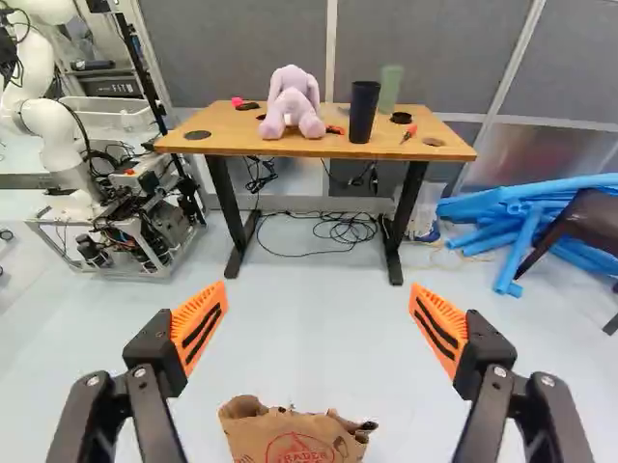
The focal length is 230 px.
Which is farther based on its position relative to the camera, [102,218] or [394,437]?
[102,218]

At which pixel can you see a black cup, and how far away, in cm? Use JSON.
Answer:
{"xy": [363, 111], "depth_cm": 72.4}

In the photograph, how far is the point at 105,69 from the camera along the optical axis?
2.922 metres

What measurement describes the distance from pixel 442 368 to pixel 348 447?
1.852 ft

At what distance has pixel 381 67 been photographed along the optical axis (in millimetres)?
1051

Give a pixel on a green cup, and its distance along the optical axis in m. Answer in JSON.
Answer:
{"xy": [389, 89], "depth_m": 0.972}

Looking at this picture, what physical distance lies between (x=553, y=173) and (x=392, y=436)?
5.495 feet

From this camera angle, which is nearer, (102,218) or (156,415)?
(156,415)

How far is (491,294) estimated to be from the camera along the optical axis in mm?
1142

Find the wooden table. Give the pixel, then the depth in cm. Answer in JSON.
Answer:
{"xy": [222, 138], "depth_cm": 73.5}

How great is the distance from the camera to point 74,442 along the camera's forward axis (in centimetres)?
7.7

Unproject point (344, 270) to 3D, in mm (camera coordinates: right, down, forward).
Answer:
(145, 164, 1256)

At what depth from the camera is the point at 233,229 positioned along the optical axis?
1.187m

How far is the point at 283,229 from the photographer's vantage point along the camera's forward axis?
1496 mm

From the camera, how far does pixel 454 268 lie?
1264mm

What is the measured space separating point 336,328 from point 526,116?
1429 mm

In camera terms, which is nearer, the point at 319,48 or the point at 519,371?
the point at 519,371

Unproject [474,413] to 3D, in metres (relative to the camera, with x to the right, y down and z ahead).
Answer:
(0.062, 0.068, 0.089)

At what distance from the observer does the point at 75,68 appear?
2940 millimetres

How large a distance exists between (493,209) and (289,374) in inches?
56.68

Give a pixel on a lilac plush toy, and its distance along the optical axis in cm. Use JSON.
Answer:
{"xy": [291, 102], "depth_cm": 71.9}
